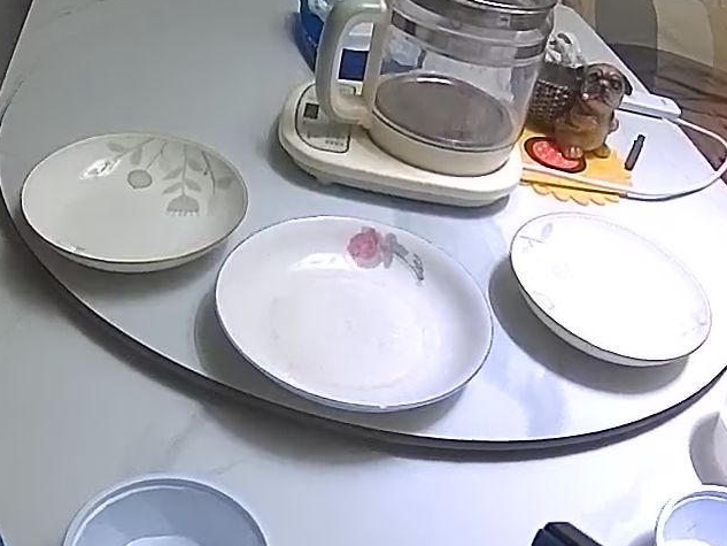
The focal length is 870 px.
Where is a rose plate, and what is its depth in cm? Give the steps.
Position in the image: (352, 312)
Opposite edges: (217, 275), (486, 357)
Size in pixels = sqrt((486 - 217)^2 + (357 - 275)^2) = 281 px
Physical size ≈ 20.7 cm
Distance from the camera = focal length * physical size / size in pixels = 870 * 20.7 / 281 = 64.1 cm
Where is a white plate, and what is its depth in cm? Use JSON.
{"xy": [610, 285], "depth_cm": 76.1}
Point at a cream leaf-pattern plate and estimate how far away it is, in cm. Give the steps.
Position in the image: (133, 199)
Opposite edges: (20, 203), (247, 203)
Size in pixels = 247 - 20 = 227 px
Physical size ≈ 19.6 cm
Distance from the camera = focal length * physical size / size in pixels = 870 * 19.6 / 227 = 75.1 cm
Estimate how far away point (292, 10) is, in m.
1.157
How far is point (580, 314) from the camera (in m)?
0.721
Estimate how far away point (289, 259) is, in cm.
69.1
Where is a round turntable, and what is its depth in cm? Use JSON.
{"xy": [156, 24], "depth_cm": 108.9}
